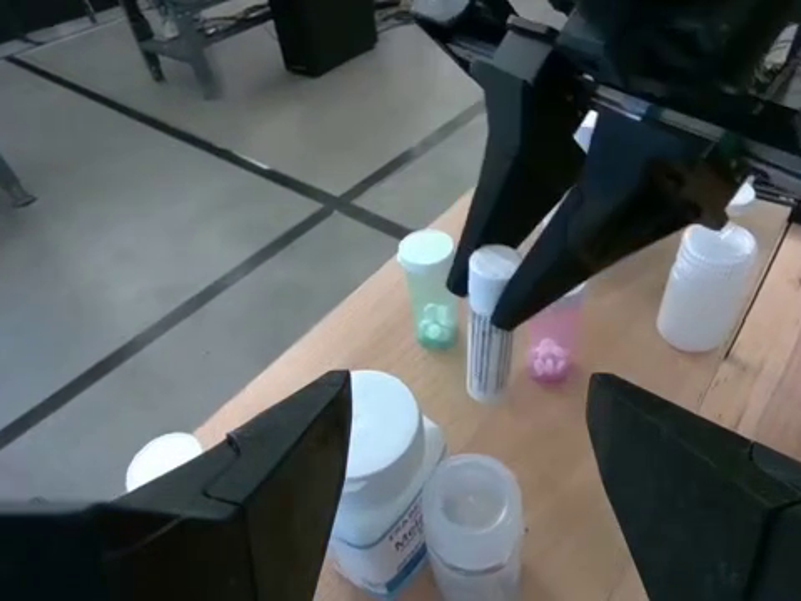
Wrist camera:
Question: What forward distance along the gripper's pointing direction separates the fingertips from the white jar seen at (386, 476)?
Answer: ~3.5 cm.

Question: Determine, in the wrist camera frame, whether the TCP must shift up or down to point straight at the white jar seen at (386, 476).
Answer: Down.

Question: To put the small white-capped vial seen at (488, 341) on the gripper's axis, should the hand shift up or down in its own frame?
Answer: Down.

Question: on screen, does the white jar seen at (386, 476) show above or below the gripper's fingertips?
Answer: Below.

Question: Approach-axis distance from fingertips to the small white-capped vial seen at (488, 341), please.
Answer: ~9.9 cm.

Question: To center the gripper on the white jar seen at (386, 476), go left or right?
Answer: Left.

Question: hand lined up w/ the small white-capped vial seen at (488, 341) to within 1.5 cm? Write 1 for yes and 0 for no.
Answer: 0

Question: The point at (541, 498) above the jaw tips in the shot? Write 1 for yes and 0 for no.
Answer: 0.

